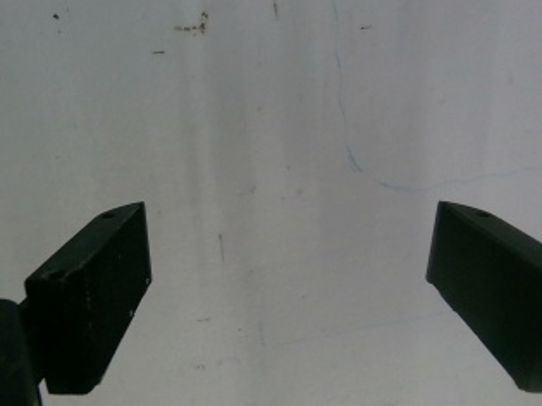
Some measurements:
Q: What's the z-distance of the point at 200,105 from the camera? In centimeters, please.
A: About 15.9 centimeters from the camera.
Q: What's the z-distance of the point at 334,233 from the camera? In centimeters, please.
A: About 18.3 centimeters from the camera.
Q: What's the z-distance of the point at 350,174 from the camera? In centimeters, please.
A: About 17.7 centimeters from the camera.
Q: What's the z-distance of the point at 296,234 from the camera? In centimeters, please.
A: About 18.0 centimeters from the camera.
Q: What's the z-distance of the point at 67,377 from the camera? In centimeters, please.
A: About 6.8 centimeters from the camera.
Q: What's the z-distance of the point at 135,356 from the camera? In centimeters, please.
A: About 18.5 centimeters from the camera.
